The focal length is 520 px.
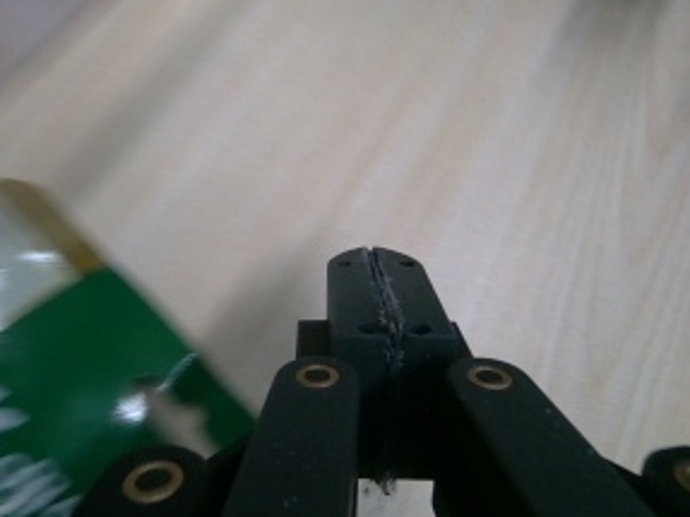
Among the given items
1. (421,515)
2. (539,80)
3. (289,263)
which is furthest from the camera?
(539,80)

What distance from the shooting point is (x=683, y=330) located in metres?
0.152

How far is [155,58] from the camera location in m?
0.133

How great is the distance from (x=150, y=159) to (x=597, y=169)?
0.131 meters

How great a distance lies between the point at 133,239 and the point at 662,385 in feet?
0.465

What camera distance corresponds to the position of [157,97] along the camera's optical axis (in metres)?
0.130

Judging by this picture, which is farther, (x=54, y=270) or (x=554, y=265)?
(x=554, y=265)

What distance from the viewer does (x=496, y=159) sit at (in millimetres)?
153

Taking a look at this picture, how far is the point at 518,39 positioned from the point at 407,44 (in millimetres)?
41

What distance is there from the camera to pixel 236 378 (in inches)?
4.44

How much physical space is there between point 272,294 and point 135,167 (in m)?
0.045

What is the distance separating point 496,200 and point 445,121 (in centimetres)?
2.7

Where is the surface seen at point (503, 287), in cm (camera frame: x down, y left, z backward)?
(0.8, -4.2, -14.0)

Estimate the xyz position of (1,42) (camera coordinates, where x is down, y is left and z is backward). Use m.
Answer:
(-0.052, 0.082, -0.121)

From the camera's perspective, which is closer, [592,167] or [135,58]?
[135,58]

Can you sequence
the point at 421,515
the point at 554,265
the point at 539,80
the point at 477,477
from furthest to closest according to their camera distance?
the point at 539,80, the point at 554,265, the point at 421,515, the point at 477,477

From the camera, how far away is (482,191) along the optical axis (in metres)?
0.148

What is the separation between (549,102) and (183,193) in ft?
0.385

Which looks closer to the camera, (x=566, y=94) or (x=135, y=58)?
(x=135, y=58)

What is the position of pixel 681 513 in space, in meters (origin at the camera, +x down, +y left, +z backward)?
(0.026, -0.034, -0.053)

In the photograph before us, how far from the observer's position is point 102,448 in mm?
101

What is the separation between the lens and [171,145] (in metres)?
0.126

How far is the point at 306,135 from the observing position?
13.8cm
